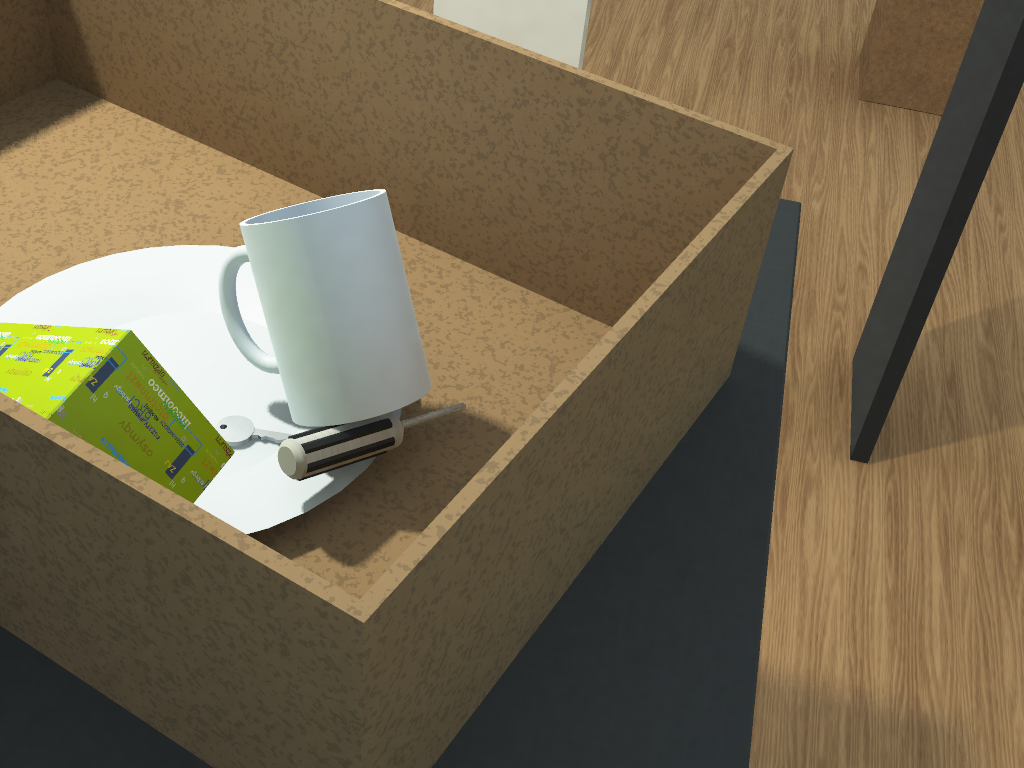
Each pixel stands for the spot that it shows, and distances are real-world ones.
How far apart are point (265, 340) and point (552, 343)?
18.3cm

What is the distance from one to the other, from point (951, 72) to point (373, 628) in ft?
9.417

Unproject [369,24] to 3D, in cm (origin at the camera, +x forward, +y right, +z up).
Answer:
(79.2, -9.1, 23.1)

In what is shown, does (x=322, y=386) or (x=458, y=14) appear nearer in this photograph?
(x=322, y=386)

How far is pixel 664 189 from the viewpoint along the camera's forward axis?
2.430 ft

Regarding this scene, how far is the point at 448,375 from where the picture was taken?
2.530 ft

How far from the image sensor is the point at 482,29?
207.7 cm

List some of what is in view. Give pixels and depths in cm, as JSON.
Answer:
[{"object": "mug", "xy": [330, 308], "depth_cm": 64.0}, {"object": "screwdriver", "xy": [347, 443], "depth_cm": 65.7}]

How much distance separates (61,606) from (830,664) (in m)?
1.407

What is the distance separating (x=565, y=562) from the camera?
0.630 meters

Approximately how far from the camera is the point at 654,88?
299.4 cm

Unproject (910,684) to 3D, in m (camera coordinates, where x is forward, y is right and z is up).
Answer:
(1.749, 0.564, -0.426)

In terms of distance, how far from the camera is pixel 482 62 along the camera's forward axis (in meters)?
0.761

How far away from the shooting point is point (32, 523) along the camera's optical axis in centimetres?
52.1

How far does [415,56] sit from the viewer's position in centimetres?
78.6

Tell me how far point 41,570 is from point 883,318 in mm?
1736

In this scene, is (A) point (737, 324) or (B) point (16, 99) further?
(B) point (16, 99)

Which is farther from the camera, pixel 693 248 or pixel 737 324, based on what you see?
pixel 737 324
